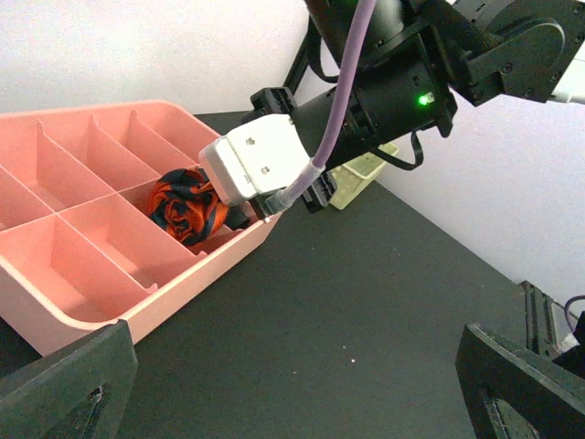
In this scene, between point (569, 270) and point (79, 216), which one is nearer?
point (79, 216)

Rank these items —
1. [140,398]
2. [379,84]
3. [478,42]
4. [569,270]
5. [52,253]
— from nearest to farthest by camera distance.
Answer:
1. [478,42]
2. [379,84]
3. [140,398]
4. [52,253]
5. [569,270]

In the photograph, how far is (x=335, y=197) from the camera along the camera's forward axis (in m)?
0.649

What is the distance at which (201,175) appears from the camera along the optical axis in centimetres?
31.2

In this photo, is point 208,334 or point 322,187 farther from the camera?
point 208,334

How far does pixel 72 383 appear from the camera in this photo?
2.72 inches

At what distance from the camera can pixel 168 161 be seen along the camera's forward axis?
45.0 centimetres

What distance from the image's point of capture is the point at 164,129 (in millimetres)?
499

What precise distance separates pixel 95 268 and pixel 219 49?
1.710 feet

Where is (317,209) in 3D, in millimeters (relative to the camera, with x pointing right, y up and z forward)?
(19, 10, 275)

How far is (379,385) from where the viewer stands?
393mm

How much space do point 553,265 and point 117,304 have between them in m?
0.848

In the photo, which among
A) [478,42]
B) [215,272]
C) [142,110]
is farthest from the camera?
[142,110]

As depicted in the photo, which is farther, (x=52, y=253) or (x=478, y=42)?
(x=52, y=253)

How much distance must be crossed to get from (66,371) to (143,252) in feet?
0.995

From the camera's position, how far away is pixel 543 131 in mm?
703

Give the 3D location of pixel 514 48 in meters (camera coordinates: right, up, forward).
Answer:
(0.129, 0.101, 0.206)

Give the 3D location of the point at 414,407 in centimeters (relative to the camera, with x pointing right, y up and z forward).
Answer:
(13.3, -20.3, 39.0)

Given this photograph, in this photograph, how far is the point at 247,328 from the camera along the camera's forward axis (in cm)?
37.3

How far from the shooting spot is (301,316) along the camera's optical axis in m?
0.418

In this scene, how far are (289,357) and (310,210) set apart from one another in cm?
17.5

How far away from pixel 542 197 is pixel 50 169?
85.2 cm

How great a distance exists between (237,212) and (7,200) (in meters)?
0.210
